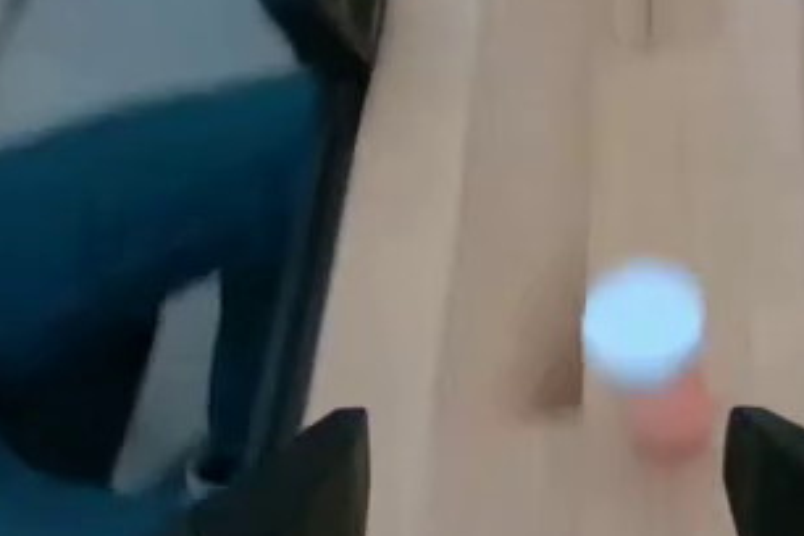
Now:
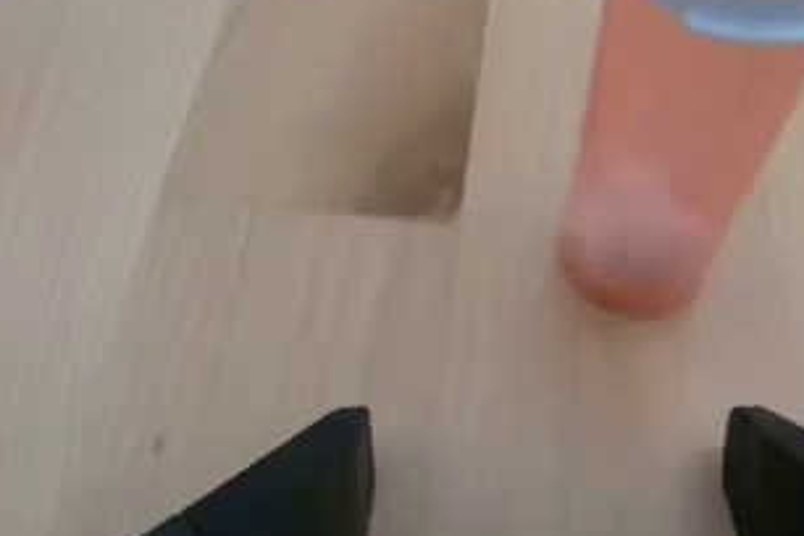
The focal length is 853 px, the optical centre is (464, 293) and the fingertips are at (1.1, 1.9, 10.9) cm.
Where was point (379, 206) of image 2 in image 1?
[540, 415]
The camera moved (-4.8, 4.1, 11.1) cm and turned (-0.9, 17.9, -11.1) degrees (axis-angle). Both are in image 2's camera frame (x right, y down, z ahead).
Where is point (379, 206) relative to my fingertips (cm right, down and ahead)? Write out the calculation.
Match in image 1: (540, 415)
Lens distortion: small
Without the rotation = (540, 415) rotated by (0.9, -17.9, 11.1) degrees = (247, 391)
Shift in y = 391 - 206 = 185 px
Pixels from centre = 391 - 293 = 98 px
Depth = (focal length · move down - pixels from centre · move ahead) / shift = (853 · 4.1 - 98 · 11.1) / 185 = (3497.3 - 1087.8) / 185 = 2409.5 / 185 = 13.0 cm
Right of the camera = (x - centre x) · depth / focal length = (379 - 464) · 13.0 / 853 = -1.3 cm
Down from the camera = (y - centre y) · depth / focal length = (206 - 293) · 13.0 / 853 = -1.3 cm
Offset = (right, down, depth) - fingertips = (-1.3, -1.3, 13.0) - (1.1, 1.9, 10.9) = (-2.4, -3.2, 2.1) cm
Between the fingers? no
